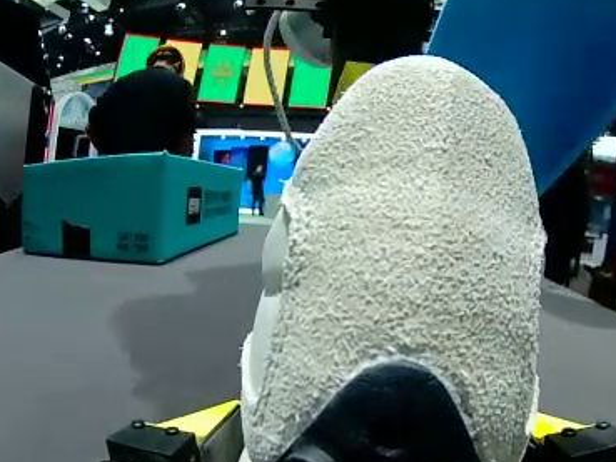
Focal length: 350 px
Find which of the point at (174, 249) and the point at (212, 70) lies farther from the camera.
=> the point at (212, 70)
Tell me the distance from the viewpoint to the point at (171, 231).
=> 455 millimetres
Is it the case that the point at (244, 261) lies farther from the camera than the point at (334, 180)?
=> yes
